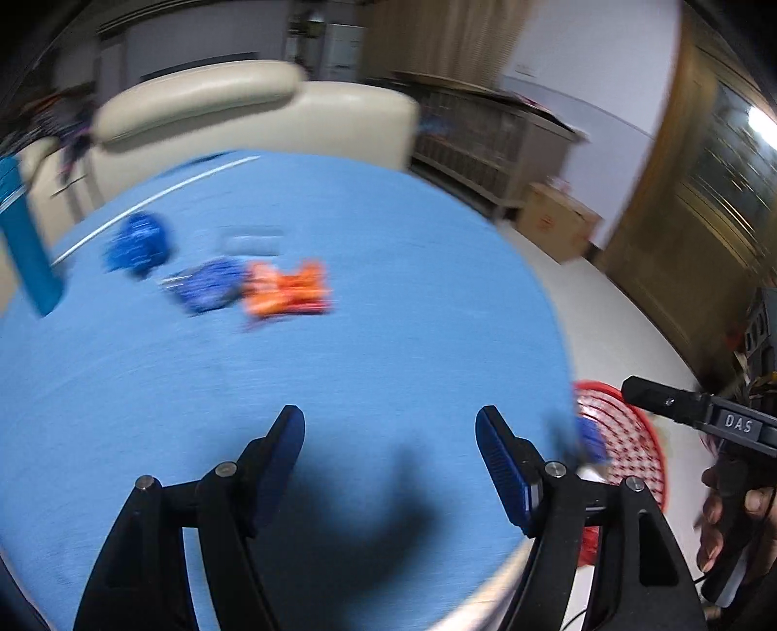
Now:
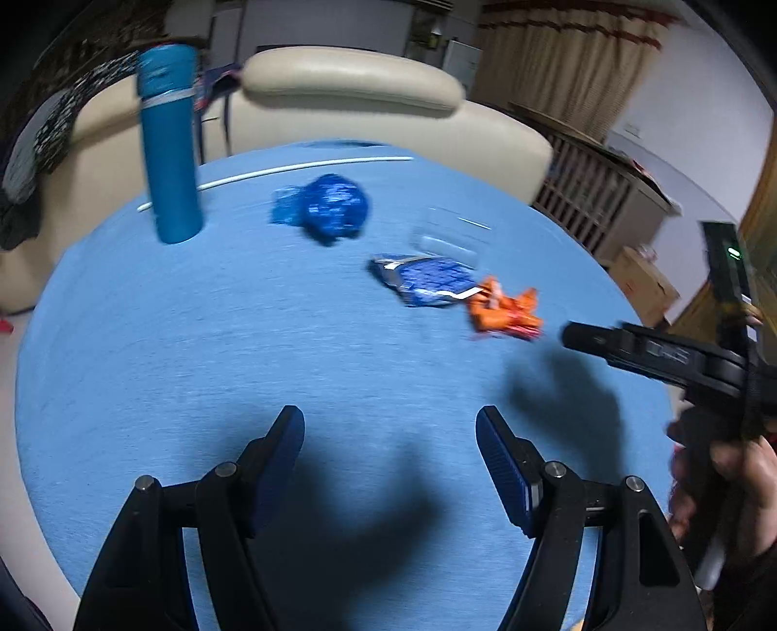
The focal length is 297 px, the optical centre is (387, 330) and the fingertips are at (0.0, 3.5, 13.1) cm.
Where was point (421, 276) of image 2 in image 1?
[203, 283]
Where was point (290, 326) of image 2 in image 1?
[108, 362]
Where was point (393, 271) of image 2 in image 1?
[182, 286]
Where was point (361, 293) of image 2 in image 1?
[160, 315]
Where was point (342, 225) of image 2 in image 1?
[149, 257]
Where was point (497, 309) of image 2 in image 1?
[272, 292]
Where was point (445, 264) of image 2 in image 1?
[218, 264]
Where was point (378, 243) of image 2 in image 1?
[186, 260]
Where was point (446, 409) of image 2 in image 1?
[212, 410]
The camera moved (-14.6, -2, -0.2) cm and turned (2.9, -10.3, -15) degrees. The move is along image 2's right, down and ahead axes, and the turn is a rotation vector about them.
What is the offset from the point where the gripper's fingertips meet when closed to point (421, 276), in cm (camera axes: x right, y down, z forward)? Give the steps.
Same point in image 1: (203, 283)
Lens distortion: too large to triangulate
Estimated depth ~ 26.3 cm
Right of the camera = (x - centre x) * depth / focal length = (421 - 387) * 26.3 / 297 = 3.0 cm
Down from the camera = (y - centre y) * depth / focal length = (276 - 330) * 26.3 / 297 = -4.8 cm
Offset = (right, down, depth) - fingertips = (3.0, -4.8, 26.3) - (0.0, 3.5, 13.1) = (3.0, -8.3, 13.2) cm
Would the fingertips close on that exact spot? no
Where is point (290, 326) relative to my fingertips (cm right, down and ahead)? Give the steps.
Same point in image 1: (108, 362)
Lens distortion: too large to triangulate
Estimated depth ~ 22.7 cm
Right of the camera ~ -7.7 cm
Down from the camera ~ -0.3 cm
Offset = (right, down, depth) - fingertips = (-7.7, -0.3, 22.7) - (0.0, 3.5, 13.1) = (-7.7, -3.8, 9.6) cm
Would the fingertips close on that exact spot? no
